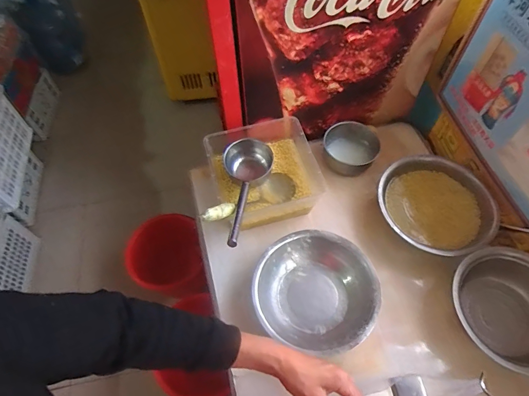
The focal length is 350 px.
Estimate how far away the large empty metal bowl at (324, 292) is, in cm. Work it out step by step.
Endpoints: (251, 292), (381, 292)
Physical span ≈ 34.2 cm
Apparent span = 381 - 251 = 130 px
Depth = focal length · physical span / apparent span = 350 · 34.2 / 130 = 92.1 cm
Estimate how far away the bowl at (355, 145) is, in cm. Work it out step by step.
Endpoints: (323, 149), (380, 149)
Physical span ≈ 18.9 cm
Apparent span = 380 - 323 = 57 px
Depth = focal length · physical span / apparent span = 350 · 18.9 / 57 = 116.1 cm
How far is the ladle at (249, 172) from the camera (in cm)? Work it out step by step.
Endpoints: (237, 140), (237, 245)
Physical span ≈ 28.8 cm
Apparent span = 245 - 140 = 105 px
Depth = focal length · physical span / apparent span = 350 · 28.8 / 105 = 96.0 cm
